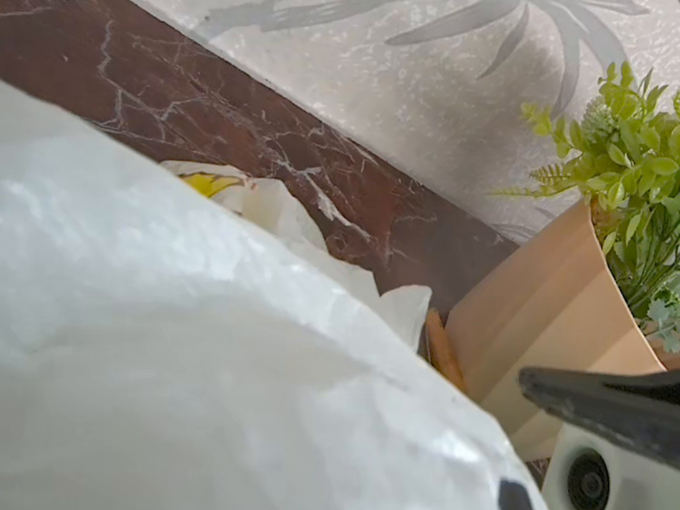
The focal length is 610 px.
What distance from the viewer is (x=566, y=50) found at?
618mm

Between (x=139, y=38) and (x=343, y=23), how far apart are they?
0.181m

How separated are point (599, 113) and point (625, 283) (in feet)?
0.472

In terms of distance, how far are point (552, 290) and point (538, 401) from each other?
39.5 cm

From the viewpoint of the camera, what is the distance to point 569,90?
26.33 inches

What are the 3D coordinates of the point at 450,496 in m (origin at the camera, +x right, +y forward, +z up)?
(0.016, 0.085, -0.030)

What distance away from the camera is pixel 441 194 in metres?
0.776

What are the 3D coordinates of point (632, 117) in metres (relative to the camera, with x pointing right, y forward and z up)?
(0.235, 0.446, 0.103)

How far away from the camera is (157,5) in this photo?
0.539 meters

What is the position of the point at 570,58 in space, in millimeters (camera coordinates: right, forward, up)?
(258, 629, 206)

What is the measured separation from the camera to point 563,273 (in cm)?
47.7

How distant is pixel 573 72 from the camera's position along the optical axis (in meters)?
0.646

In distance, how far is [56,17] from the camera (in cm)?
43.4

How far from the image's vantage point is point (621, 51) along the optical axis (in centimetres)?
62.7

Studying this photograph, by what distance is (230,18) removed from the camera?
1.826 feet
